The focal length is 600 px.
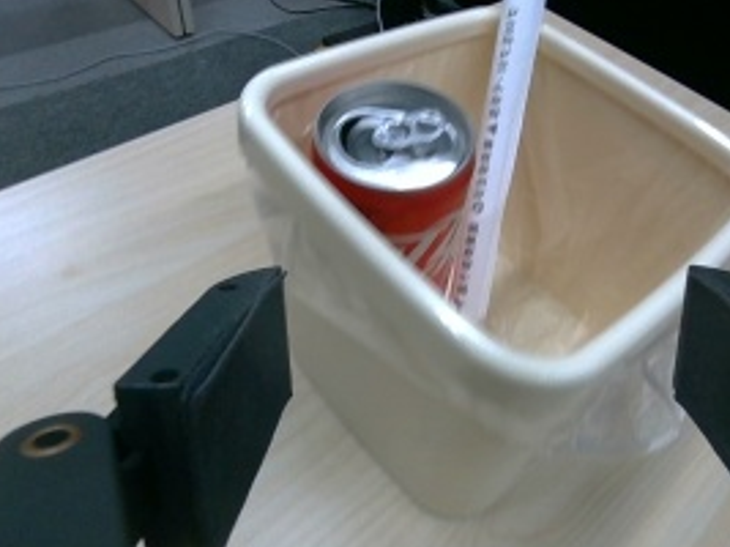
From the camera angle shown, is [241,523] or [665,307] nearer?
[665,307]

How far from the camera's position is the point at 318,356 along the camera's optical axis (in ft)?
0.910

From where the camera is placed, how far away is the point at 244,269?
1.177 feet

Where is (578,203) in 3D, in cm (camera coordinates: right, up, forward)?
(11.0, 3.6, 29.5)

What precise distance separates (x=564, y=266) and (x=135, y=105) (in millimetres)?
1377

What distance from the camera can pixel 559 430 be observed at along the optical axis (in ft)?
0.580

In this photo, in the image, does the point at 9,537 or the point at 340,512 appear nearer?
the point at 9,537

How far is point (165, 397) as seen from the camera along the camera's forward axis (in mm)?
69

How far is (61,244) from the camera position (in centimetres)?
36.5

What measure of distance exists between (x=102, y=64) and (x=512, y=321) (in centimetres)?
154.2

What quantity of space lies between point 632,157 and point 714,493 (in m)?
0.175

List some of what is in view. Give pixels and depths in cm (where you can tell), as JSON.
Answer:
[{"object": "stick", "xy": [504, 129], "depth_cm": 22.9}, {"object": "can", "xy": [403, 165], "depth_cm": 19.2}, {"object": "bin", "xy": [504, 348]}]

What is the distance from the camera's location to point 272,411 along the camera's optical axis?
9.5 cm

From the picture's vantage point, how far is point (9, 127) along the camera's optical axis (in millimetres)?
1405

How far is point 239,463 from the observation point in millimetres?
83

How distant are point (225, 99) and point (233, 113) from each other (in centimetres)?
112.7

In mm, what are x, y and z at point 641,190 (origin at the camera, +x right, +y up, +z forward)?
(127, 38, 259)

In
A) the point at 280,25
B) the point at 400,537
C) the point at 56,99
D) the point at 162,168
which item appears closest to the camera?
the point at 400,537
